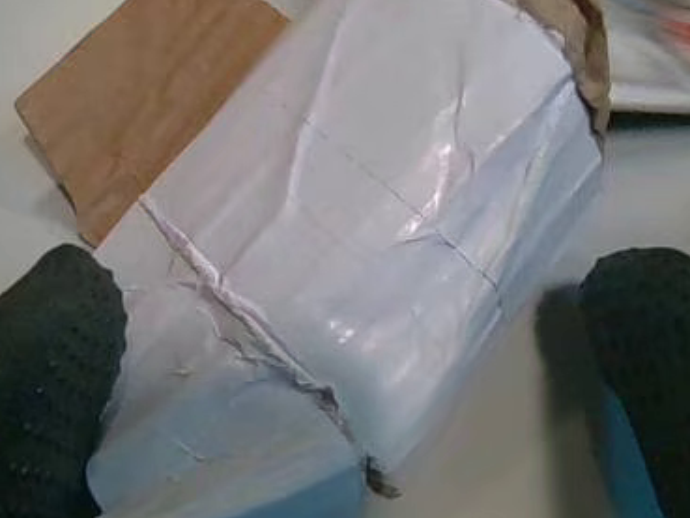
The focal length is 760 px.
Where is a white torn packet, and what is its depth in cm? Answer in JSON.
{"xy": [320, 268], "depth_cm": 8.7}
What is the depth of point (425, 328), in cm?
8.8
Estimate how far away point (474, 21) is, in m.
0.102
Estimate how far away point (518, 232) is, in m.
0.095
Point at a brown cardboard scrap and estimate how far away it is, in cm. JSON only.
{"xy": [118, 109], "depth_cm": 12.3}
